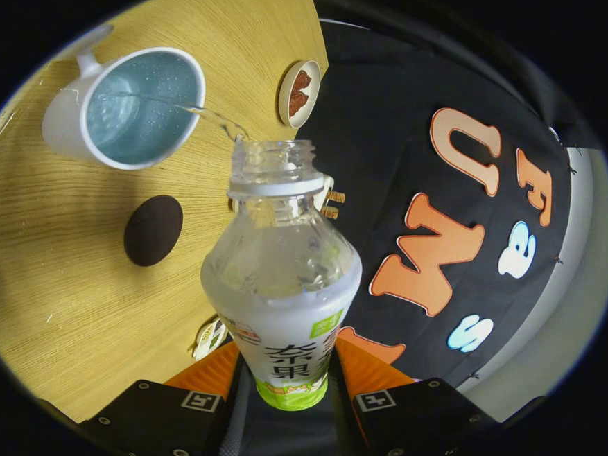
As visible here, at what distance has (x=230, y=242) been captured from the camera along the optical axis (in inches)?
2.99

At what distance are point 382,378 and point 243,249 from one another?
0.09m

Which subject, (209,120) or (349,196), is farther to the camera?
(349,196)

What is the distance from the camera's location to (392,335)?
63.1cm

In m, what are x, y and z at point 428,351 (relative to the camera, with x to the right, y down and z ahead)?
(0.467, 0.498, 0.617)

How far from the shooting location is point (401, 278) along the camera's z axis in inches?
24.39

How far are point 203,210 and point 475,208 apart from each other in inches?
29.87

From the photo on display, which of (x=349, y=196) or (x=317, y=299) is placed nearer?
(x=317, y=299)

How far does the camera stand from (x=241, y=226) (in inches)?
2.98

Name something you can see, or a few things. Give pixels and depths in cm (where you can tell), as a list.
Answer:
- white cup (125,110): 11.3 cm
- black booth wall (395,159): 61.5 cm
- clear plastic bottle (281,269)
- small round dish (299,93): 43.0 cm
- dark round coaster (153,230): 25.7 cm
- wooden table (48,283)

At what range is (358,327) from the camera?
2.115 feet

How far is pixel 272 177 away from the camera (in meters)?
0.07

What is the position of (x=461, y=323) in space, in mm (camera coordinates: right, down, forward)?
(574, 375, 598)

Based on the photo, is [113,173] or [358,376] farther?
[113,173]

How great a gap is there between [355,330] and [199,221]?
596 mm

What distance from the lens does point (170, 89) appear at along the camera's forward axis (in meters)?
0.10

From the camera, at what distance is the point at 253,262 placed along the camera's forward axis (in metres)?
0.07

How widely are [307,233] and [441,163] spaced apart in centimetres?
71.5
